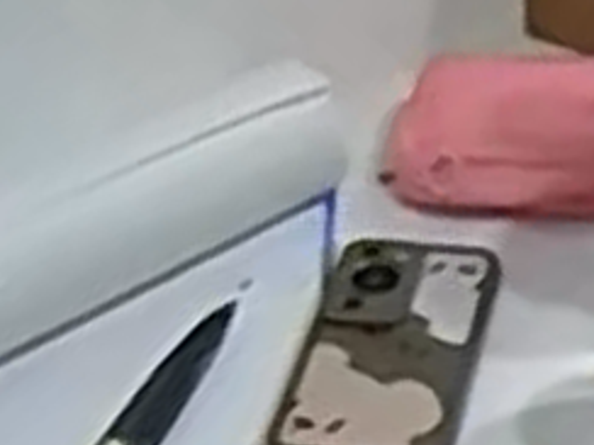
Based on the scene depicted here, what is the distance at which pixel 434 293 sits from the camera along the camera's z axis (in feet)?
2.93

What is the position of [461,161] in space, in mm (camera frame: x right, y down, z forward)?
(83, -31, 972)

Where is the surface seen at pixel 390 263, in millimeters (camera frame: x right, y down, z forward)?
(44, 20, 914)

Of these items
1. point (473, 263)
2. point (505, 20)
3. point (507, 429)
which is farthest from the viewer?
point (505, 20)

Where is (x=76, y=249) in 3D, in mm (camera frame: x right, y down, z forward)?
(-101, 13, 912)

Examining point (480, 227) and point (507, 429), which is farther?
point (480, 227)

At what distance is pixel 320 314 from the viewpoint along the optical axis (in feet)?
2.90

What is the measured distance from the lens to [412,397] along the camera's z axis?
84.2 cm

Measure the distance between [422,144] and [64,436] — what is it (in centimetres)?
23.2

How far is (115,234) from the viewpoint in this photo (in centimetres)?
91.9

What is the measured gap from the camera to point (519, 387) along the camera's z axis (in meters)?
0.84

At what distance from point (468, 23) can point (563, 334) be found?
10.48 inches

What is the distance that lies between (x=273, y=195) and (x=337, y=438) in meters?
0.19

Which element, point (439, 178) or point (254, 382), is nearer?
point (254, 382)

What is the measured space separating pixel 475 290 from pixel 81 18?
24.2 cm

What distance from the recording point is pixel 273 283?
3.030ft

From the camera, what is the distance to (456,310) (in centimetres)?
88.4

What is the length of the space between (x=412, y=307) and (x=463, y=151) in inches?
5.03

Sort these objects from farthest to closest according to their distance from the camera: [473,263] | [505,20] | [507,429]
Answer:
[505,20]
[473,263]
[507,429]

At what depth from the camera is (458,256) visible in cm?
91.4

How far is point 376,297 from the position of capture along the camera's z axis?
0.89 meters

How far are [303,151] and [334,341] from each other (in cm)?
15.2

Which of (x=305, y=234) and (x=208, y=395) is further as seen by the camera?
(x=305, y=234)
